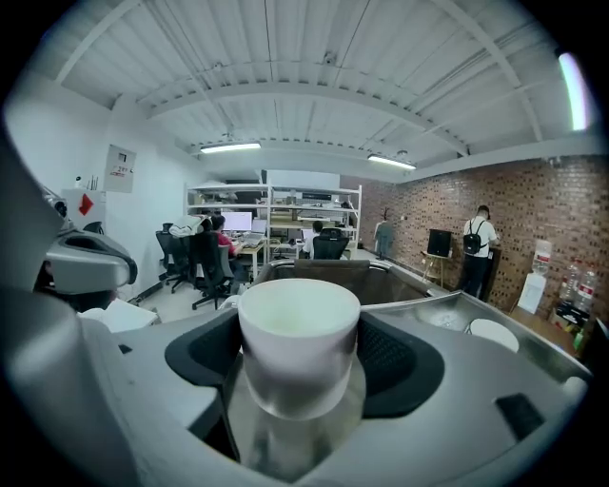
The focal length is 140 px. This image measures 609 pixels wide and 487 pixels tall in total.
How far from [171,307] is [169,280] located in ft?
2.864

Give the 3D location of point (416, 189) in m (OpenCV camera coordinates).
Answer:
(3.056, -1.367, 3.020)

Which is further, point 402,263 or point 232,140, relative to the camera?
point 402,263

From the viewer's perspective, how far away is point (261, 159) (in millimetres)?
3138

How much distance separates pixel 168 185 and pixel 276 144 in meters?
2.352

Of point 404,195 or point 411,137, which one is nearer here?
point 411,137

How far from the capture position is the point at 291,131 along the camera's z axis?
2.376 metres

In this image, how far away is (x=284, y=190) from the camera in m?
3.067

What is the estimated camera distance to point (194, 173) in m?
2.936

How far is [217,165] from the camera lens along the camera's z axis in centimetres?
312.4

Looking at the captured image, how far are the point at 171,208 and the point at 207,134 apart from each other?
1.665 metres

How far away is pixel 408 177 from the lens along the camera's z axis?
3.171 metres

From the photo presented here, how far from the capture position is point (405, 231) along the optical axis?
344.2 centimetres

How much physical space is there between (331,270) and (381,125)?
2.775 metres

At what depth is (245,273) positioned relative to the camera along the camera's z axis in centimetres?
224.1

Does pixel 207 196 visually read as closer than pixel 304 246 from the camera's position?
No

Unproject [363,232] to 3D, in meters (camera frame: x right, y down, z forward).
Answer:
(2.675, -0.402, 5.710)
